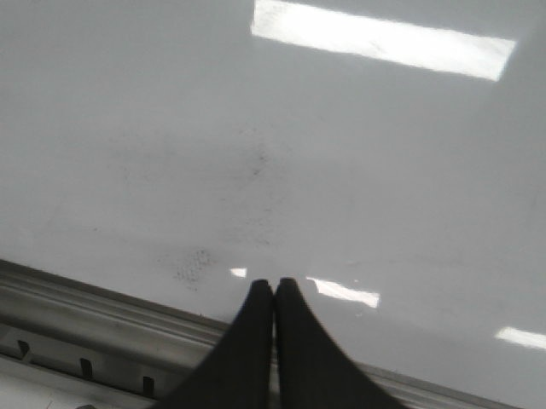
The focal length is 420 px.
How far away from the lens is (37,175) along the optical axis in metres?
0.160

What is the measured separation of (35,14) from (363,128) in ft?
0.443

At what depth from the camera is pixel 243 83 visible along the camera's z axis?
161 millimetres

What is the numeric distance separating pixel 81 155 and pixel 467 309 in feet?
0.511

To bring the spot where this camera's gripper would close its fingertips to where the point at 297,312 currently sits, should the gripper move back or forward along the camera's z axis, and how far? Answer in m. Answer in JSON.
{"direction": "back", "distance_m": 0.025}

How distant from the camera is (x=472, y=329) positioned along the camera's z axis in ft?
0.508

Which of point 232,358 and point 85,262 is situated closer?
point 232,358

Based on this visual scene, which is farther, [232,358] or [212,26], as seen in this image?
[212,26]

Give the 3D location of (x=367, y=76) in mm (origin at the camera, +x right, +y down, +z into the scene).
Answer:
(35, -46, 161)

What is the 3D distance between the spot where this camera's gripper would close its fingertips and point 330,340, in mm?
36

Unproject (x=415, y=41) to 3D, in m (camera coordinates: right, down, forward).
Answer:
(0.053, -0.059, 0.161)

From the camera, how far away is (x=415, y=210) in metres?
0.157

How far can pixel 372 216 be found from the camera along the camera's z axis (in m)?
0.158

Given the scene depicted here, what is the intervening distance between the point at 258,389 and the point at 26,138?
0.470 ft

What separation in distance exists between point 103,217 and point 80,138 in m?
0.032

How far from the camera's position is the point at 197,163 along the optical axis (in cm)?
16.0

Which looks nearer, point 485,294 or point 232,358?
point 232,358

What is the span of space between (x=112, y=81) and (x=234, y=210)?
0.069 m

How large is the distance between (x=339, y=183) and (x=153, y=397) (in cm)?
21.0

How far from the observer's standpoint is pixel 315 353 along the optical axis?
7.7 centimetres

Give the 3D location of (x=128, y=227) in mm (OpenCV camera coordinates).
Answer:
(-56, 12, 158)

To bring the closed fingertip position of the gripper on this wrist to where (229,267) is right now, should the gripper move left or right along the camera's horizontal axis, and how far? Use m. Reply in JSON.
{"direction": "left", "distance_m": 0.018}

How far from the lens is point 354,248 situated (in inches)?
6.18

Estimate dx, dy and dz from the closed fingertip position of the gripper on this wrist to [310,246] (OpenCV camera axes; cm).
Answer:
(1.2, -1.3, 4.0)

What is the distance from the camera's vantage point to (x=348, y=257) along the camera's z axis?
0.157 m
